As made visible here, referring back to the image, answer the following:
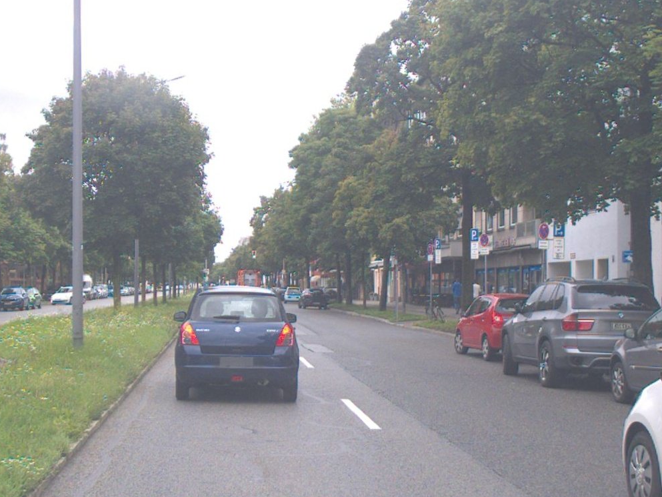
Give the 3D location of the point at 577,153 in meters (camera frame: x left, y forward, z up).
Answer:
(-4.93, 22.13, 1.80)

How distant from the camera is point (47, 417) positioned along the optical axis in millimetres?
9545

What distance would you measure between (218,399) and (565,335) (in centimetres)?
619

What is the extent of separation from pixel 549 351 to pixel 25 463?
39.7 feet

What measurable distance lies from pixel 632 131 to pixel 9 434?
16853 mm

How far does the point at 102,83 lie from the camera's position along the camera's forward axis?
126 feet

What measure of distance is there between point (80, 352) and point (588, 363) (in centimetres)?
800

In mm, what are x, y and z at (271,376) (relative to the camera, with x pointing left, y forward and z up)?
(759, 13619, -1550)

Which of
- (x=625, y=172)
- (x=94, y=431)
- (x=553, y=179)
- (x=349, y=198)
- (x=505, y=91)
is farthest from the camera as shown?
(x=349, y=198)

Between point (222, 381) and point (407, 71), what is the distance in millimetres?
26141

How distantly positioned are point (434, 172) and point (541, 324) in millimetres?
20618

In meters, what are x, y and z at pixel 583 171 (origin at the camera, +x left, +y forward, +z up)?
(-5.75, 25.21, 1.67)

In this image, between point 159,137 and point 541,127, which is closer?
point 541,127

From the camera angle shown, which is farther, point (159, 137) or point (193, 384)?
point (159, 137)

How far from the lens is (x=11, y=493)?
6.69m

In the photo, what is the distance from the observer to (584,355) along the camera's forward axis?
17.3m

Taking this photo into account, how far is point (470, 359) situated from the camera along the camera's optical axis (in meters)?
24.6

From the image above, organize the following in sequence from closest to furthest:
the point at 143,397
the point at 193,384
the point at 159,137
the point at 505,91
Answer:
the point at 193,384 < the point at 143,397 < the point at 505,91 < the point at 159,137

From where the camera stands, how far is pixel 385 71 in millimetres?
36225

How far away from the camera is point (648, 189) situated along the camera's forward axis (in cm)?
2149

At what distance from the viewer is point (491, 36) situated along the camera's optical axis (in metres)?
21.4

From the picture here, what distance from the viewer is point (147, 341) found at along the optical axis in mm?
21257
